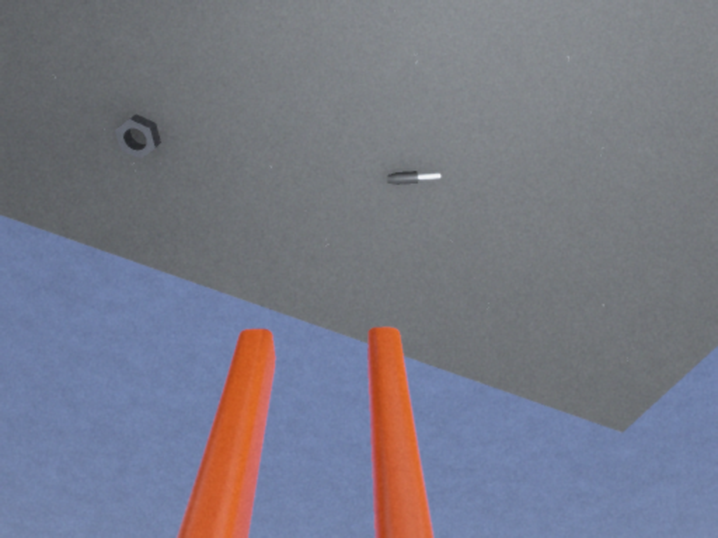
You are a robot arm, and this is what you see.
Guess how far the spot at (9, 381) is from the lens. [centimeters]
160.4 cm.

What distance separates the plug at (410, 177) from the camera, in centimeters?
39.4 cm.

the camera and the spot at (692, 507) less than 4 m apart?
Yes.

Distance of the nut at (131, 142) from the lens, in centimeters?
38.2 cm.

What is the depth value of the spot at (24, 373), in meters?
1.585 m.

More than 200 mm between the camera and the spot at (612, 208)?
Yes.

